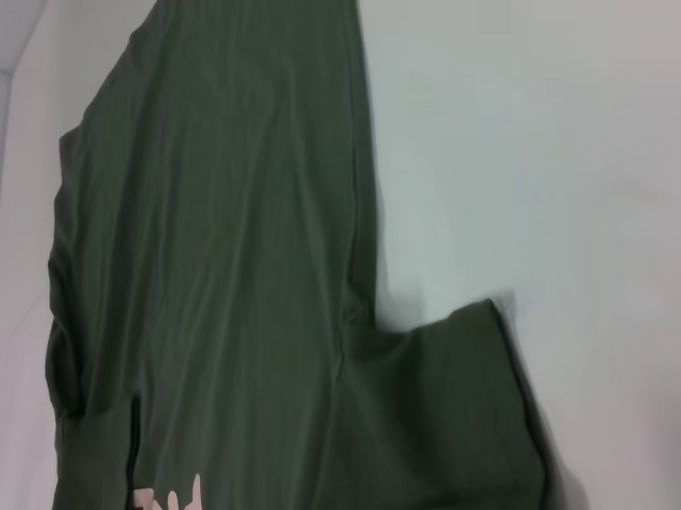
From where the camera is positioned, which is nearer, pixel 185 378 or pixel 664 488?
pixel 664 488

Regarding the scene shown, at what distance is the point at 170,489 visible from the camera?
43.5 cm

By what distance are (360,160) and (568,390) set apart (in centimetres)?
16.8

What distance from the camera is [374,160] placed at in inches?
13.27

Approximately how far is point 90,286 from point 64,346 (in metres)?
0.068

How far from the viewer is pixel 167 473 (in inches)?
17.44

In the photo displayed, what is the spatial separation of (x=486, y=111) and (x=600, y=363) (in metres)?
0.121

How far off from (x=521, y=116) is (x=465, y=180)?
36mm

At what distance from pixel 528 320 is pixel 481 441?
1.98 inches

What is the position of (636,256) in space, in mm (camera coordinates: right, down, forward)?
(97, -1, 217)

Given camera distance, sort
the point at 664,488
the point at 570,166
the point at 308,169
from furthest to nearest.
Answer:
the point at 308,169, the point at 570,166, the point at 664,488

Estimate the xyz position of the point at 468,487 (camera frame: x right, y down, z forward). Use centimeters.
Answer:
(4.7, 8.7, 24.8)

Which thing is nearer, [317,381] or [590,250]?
[590,250]

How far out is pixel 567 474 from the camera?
0.222 meters

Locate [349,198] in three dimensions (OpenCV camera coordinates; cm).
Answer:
(0.2, -3.3, 34.5)

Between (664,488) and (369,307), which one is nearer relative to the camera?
(664,488)

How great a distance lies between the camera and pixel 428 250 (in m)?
0.294

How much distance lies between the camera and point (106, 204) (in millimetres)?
643

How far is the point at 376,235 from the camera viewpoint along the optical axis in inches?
12.71

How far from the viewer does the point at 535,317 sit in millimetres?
243

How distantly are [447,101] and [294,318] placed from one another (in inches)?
5.70

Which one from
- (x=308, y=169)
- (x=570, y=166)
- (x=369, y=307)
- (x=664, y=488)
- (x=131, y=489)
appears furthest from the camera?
(x=131, y=489)

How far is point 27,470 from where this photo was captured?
0.685 meters
